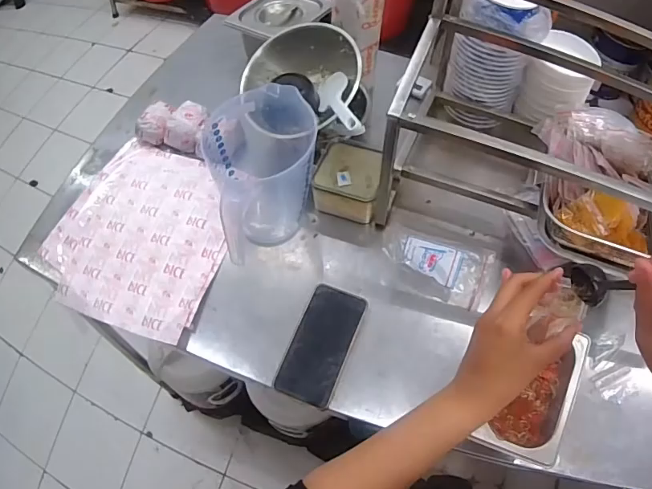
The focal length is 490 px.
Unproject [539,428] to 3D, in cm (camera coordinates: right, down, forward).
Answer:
(24.3, 22.2, 51.7)

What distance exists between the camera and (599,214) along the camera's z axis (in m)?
0.594

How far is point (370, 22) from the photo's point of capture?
0.750 metres

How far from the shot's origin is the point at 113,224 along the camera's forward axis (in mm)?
749

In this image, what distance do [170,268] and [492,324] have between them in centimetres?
48.6

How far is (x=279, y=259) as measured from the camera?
2.345ft

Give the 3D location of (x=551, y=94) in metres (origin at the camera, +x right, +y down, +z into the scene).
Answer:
(0.361, -0.254, 0.726)

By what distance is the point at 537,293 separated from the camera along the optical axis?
0.403 metres

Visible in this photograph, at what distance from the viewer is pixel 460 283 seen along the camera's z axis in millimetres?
665

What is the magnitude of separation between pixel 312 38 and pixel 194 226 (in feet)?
1.158

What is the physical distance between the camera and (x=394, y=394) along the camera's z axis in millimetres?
605

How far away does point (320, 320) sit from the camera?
637 mm

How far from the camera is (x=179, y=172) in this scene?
80.4 centimetres

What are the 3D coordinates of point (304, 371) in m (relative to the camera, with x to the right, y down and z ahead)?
(-0.032, 0.155, 0.602)
